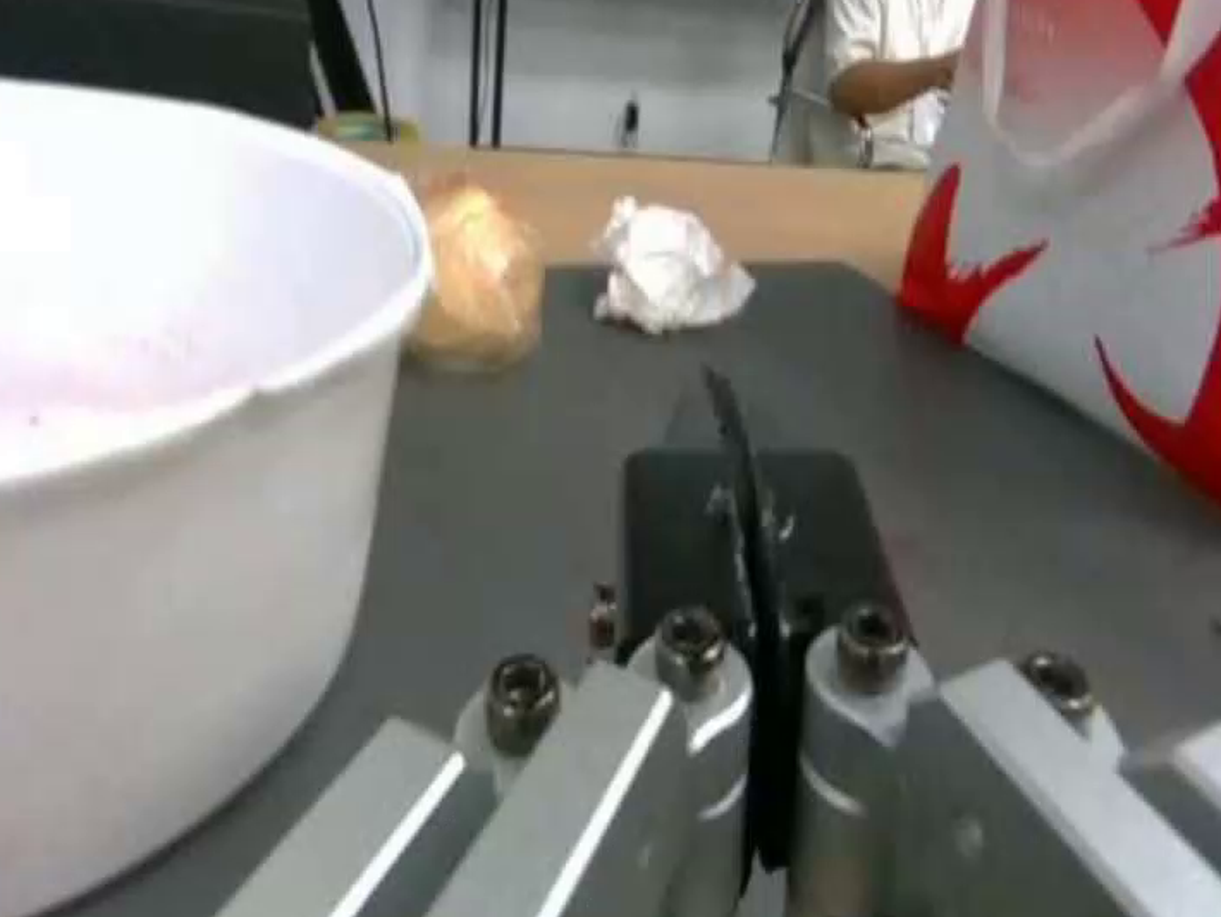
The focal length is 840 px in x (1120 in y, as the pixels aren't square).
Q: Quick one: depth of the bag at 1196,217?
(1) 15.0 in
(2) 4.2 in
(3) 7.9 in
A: (1)
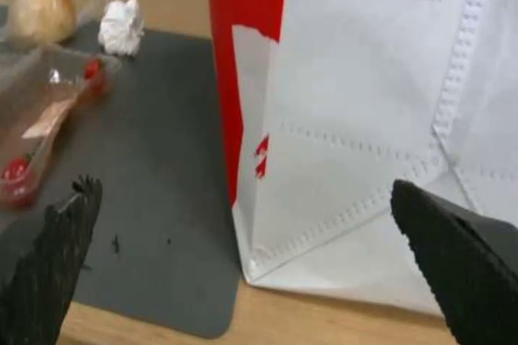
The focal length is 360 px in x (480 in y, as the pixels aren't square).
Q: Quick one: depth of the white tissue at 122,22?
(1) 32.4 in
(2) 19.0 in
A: (2)
